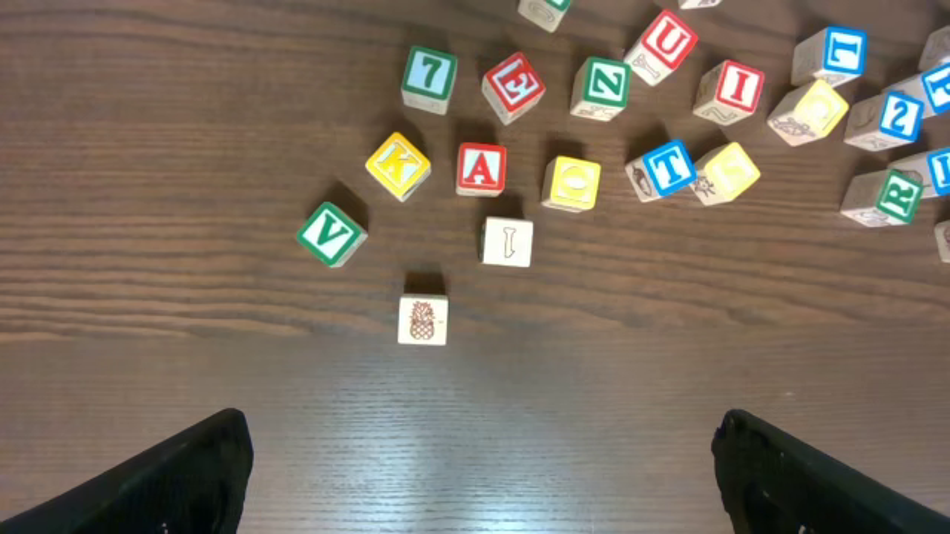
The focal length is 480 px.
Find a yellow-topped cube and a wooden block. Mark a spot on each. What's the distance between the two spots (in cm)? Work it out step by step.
Yellow-topped cube: pixel (572, 180), depth ≈ 31.2 cm
Wooden block: pixel (397, 165), depth ≈ 30.1 cm
Offset in the image plane ≈ 11.2 cm
Depth offset = 31.2 - 30.1 = 1.1 cm
Straight-line distance = sqrt(offset in the image plane^2 + depth offset^2) = sqrt(11.2^2 + 1.1^2) = 11.3 cm
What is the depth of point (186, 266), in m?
0.321
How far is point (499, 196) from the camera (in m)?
0.338
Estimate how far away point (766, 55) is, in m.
0.354
